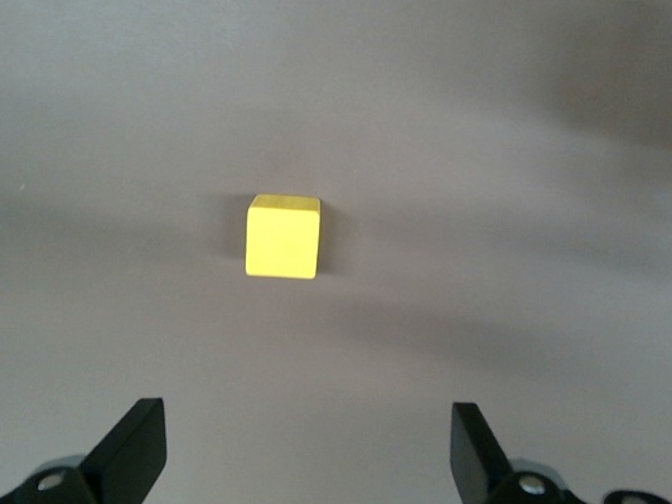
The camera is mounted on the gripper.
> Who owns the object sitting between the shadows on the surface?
I can't tell from the photo who owns it.
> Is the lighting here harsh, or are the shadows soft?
Soft, diffuse shadows
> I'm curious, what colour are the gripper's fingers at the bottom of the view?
The gripper's fingers are black.
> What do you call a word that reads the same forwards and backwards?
A word that reads the same in both directions is called a palindrome.
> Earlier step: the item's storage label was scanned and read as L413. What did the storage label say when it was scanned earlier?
It read L413.
> What's the straight distance from the cube @ x=284, y=237 over to point x=237, y=151 (inches)?
3.2
